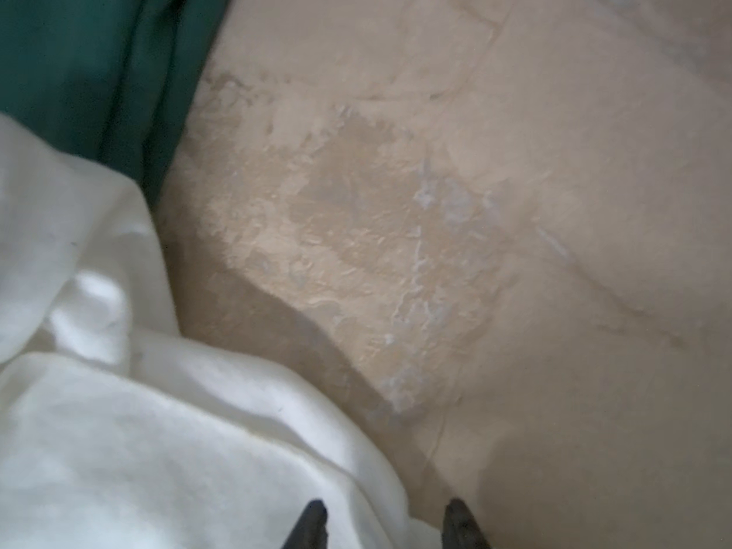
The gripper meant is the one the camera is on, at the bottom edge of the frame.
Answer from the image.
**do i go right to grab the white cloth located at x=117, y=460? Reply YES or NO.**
NO

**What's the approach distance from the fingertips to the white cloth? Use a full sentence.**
Looking down the gripper's axis, the fingertips are behind the white cloth by 0.5 inches.

